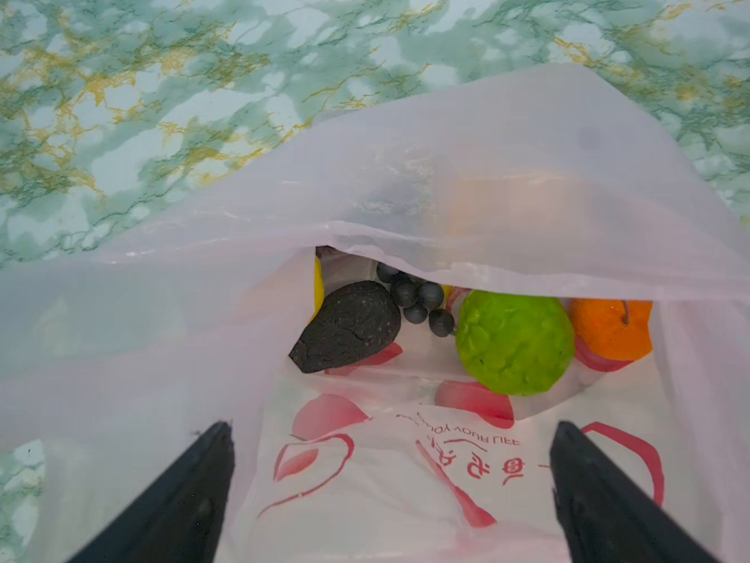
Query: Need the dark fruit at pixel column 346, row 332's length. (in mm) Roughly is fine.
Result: Approx. 81 millimeters.
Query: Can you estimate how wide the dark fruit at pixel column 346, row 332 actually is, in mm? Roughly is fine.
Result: Approx. 46 millimeters.
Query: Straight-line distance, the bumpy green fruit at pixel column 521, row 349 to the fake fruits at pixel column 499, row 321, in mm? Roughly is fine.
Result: Approx. 19 millimeters.
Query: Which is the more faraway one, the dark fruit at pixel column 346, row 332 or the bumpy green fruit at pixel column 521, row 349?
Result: The dark fruit.
